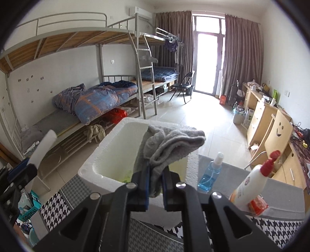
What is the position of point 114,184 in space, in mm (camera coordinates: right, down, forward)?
(-53, 67, 137)

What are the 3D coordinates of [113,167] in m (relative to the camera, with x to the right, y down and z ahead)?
(-0.085, 0.072, 0.223)

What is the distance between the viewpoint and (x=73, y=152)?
1247 millimetres

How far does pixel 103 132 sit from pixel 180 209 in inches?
66.71

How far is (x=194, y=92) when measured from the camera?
3492 mm

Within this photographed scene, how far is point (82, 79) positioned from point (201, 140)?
7.971ft

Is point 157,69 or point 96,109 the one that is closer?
point 96,109

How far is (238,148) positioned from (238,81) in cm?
220.5

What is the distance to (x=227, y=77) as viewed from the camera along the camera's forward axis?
8.550 feet

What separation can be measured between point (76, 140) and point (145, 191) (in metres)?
1.743

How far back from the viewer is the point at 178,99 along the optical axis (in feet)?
9.583

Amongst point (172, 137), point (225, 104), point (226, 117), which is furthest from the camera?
point (225, 104)

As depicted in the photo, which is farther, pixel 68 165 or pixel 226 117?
pixel 226 117

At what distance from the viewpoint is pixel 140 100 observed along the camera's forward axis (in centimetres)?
202.2

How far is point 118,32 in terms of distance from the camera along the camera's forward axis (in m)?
1.175

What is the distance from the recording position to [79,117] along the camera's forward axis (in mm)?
1081

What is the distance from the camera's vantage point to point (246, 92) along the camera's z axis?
197.7cm
